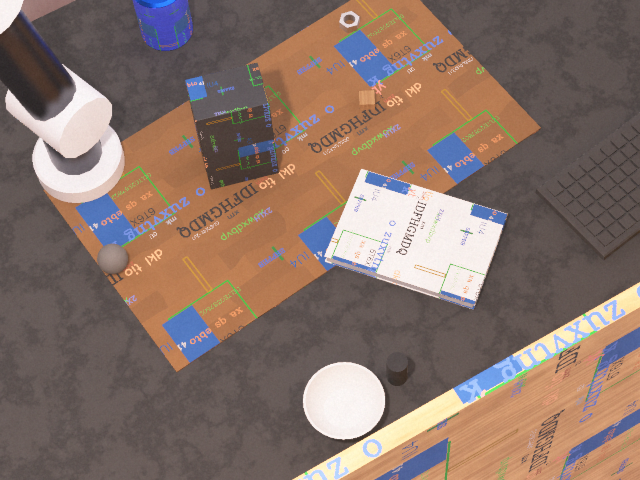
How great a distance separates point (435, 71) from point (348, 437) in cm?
55.8

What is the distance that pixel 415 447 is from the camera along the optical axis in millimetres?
1277

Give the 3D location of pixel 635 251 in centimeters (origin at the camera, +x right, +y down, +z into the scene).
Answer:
(40.9, 1.5, 188.1)

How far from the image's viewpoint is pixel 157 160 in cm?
197.3

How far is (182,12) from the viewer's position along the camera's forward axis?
2.001 meters

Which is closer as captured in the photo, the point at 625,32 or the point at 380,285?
the point at 380,285

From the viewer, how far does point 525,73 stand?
2.014 m

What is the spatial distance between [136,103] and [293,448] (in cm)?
55.3

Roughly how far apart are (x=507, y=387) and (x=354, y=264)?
24.12 inches

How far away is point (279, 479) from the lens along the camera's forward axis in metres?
1.762

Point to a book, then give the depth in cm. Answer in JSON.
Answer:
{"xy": [416, 238], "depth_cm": 188.3}

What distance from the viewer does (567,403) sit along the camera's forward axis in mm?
1429

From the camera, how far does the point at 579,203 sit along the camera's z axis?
6.238 feet

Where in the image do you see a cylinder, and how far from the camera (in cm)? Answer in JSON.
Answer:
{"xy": [397, 369], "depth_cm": 177.0}

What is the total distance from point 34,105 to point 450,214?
550 mm

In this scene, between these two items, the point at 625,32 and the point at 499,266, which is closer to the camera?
the point at 499,266

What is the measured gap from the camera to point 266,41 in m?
2.058

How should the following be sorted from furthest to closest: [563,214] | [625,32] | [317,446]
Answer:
1. [625,32]
2. [563,214]
3. [317,446]

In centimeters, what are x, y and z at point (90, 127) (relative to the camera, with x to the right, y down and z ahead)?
(-29.0, -14.2, 183.3)
